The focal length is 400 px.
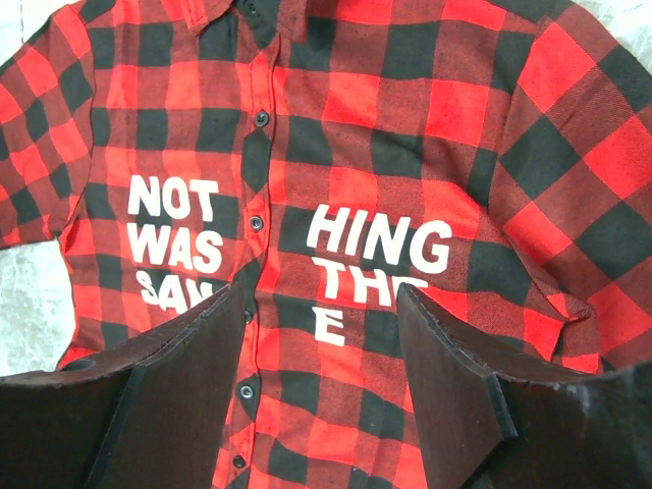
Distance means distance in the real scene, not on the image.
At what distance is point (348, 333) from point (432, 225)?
111 millimetres

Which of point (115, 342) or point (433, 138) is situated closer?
point (433, 138)

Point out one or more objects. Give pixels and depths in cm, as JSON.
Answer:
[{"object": "shirt", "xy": [408, 133], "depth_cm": 27.4}]

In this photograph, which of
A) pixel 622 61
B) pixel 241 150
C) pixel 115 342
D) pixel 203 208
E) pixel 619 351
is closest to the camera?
pixel 622 61

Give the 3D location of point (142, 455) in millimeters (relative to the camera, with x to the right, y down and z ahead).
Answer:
(-34, 38, 71)

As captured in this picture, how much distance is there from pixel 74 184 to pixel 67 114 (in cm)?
7.1

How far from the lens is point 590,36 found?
227 mm

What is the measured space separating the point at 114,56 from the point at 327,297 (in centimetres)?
29.9

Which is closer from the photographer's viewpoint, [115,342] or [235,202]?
[235,202]

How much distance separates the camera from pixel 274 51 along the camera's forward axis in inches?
11.96

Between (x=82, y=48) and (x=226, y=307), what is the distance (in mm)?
392

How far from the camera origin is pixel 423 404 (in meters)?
0.105

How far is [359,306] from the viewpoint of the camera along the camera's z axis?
0.310 meters

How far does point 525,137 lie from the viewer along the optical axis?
24.9cm

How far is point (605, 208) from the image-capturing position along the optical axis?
9.52 inches

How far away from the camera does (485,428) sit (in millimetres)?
61

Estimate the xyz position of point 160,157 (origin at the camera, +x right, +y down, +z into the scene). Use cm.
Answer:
(-15.9, -7.8, 36.4)

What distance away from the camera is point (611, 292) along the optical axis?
249 mm
